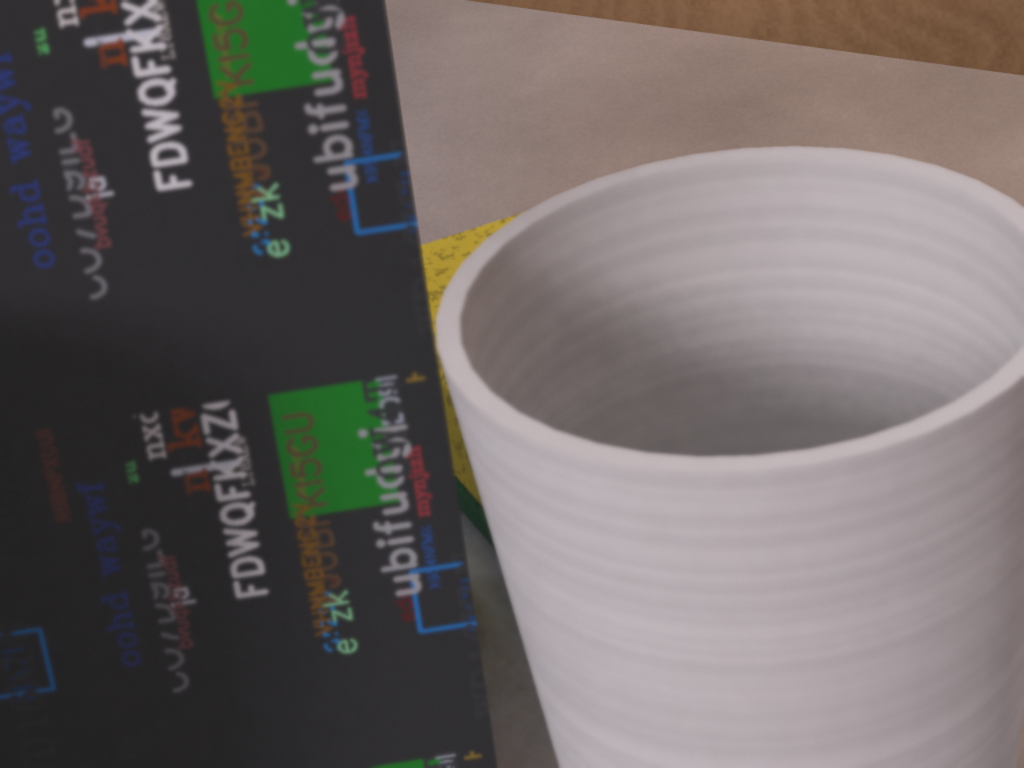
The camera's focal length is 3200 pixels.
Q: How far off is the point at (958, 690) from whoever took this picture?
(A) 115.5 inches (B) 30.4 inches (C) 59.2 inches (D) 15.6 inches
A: D
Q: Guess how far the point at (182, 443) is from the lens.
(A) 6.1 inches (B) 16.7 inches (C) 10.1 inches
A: B
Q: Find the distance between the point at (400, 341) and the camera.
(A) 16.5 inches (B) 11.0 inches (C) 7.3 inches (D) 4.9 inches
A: A
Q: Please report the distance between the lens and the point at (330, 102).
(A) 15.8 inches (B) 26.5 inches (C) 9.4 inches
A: A
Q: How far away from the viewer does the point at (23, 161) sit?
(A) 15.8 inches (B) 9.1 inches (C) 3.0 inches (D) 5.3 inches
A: A
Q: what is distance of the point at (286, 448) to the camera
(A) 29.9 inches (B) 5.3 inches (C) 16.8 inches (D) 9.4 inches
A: C
